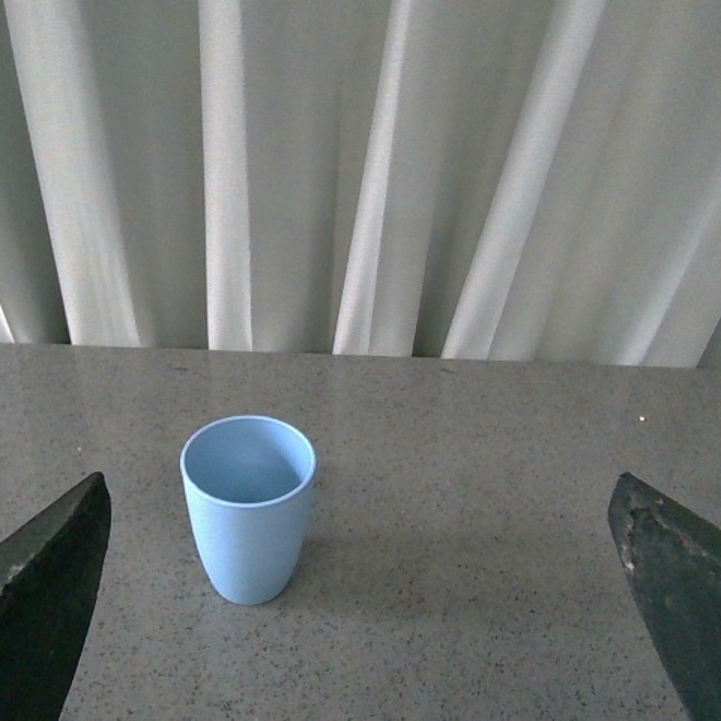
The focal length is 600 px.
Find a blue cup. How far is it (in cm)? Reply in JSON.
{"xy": [250, 509], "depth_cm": 31.4}
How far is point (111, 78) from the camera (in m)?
0.502
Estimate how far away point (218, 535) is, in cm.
33.2
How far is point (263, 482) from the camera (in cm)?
40.2
